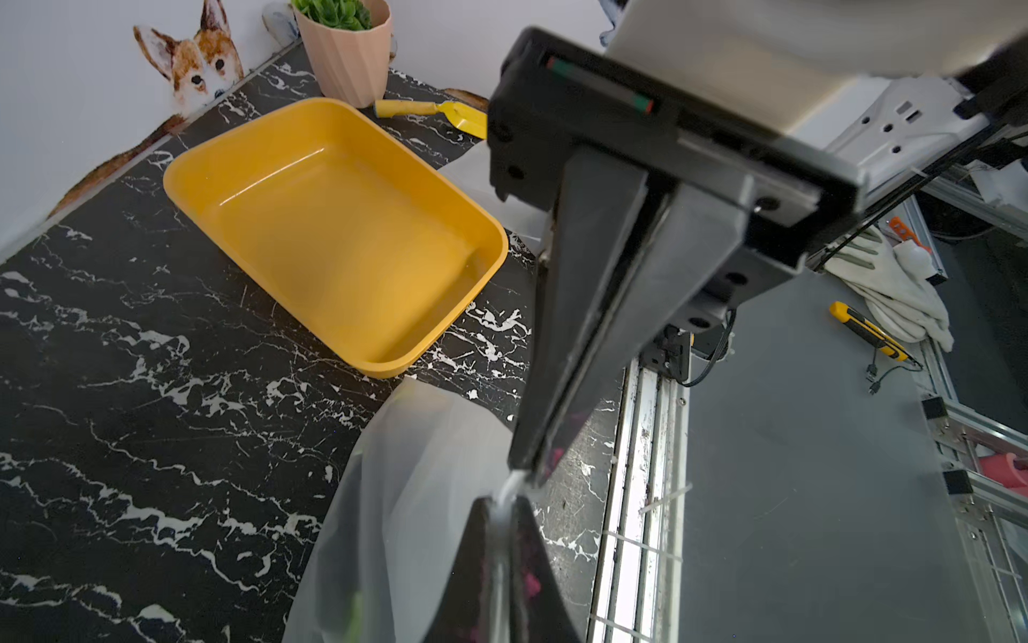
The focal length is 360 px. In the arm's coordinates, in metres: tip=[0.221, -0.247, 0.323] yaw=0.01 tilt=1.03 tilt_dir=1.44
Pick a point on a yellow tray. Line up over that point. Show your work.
Yellow tray: pixel (369, 246)
Spot straight below the gripper: (434, 536)
Error right in the image ≈ -0.114 m
Error up in the image ≈ 0.313 m
Image right, in the arm's axes = (cos(yaw), sin(yaw)) = (cos(0.01), sin(0.01)) = (1.000, 0.010)
Image up, in the arm's axes = (-sin(yaw), cos(yaw)) = (-0.010, 1.000)
Move = error right × image right + error up × image up = -0.114 × (1.000, 0.010) + 0.313 × (-0.010, 1.000) = (-0.117, 0.312) m
Target = tip + move = (0.221, -0.247) + (-0.117, 0.312) = (0.104, 0.065) m
Distance to move = √((-0.117)² + 0.312²) = 0.333 m
Lined up before moving (within 0.02 m)? 0.333 ≥ 0.02, so no
